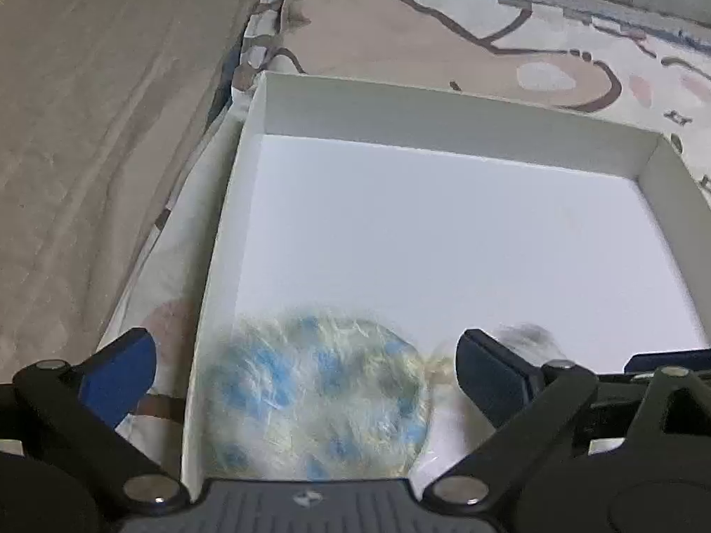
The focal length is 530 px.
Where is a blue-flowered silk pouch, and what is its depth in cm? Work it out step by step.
Pixel: (315, 397)
Opposite edges: (206, 397), (431, 397)
Span in the image = 431 - 206 = 225 px
Real span ≈ 9.0 cm
Distance = focal length × real span / span in the image = 530 × 9.0 / 225 = 21.2 cm
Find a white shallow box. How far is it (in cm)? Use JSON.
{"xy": [448, 113], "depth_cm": 34.8}
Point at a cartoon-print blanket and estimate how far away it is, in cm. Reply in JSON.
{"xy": [448, 39], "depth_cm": 49.2}
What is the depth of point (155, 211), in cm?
33.1
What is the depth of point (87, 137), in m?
0.375
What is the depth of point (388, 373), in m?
0.206
